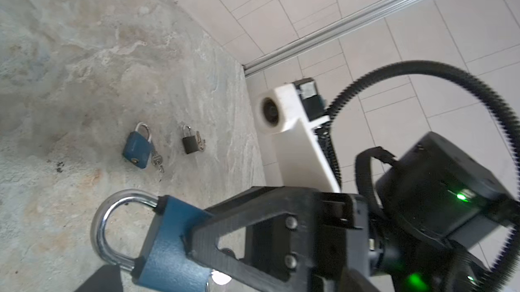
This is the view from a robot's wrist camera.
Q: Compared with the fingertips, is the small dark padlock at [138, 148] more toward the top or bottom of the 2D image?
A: Top
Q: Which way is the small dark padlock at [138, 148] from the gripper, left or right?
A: Left
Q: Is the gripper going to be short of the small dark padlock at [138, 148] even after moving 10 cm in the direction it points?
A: Yes
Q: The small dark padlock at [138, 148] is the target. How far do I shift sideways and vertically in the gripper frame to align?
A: 12.2 cm left, 11.6 cm down
